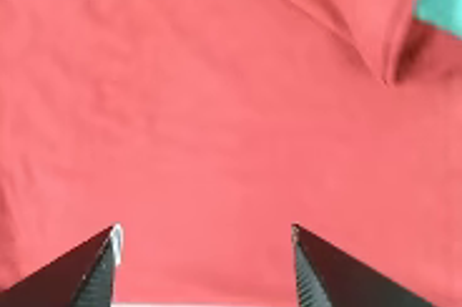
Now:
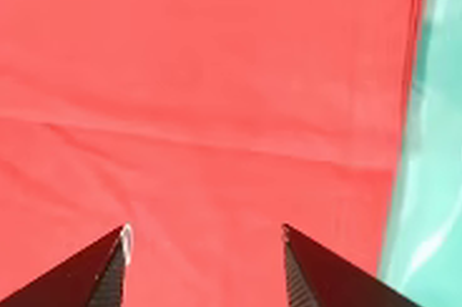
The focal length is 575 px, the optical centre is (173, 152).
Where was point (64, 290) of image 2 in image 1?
on the gripper
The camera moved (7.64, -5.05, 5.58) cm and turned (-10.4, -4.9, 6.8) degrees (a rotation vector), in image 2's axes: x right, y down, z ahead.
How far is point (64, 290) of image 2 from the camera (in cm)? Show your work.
Same point in image 1: it moves with the camera, so can't triangulate
Depth ≈ 12.2 cm
